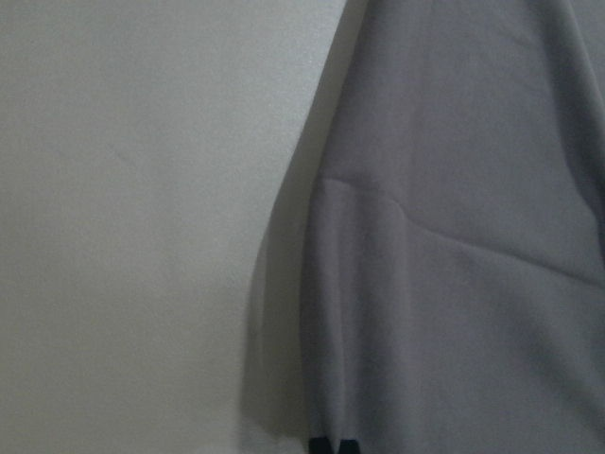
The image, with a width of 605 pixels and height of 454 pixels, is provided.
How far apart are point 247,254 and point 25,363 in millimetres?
80

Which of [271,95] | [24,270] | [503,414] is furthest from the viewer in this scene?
[503,414]

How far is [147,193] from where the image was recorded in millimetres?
156

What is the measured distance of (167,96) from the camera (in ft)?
0.53

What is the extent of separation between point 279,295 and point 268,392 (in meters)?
0.04

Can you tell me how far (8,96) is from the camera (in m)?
0.14

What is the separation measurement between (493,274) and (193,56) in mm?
187

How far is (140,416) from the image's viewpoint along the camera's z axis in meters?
0.15

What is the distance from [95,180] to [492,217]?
204mm

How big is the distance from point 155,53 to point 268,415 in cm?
14.3

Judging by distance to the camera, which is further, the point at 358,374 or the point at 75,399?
the point at 358,374

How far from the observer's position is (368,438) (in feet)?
0.58

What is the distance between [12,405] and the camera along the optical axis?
0.439ft

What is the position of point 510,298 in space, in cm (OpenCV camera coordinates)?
(11.4, 3.8, 24.2)

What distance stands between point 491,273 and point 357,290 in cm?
9.5

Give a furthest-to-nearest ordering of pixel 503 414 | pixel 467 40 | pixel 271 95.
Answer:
pixel 467 40, pixel 503 414, pixel 271 95

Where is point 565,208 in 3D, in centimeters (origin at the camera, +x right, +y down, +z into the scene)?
(16.9, -1.4, 28.2)

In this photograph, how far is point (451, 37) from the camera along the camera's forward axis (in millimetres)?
246

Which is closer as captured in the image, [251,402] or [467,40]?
[251,402]

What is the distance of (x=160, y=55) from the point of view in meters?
0.16

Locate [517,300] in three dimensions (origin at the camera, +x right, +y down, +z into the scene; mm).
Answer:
(119, 39, 243)

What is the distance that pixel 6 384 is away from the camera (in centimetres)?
13.3

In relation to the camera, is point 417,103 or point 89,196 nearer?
point 89,196
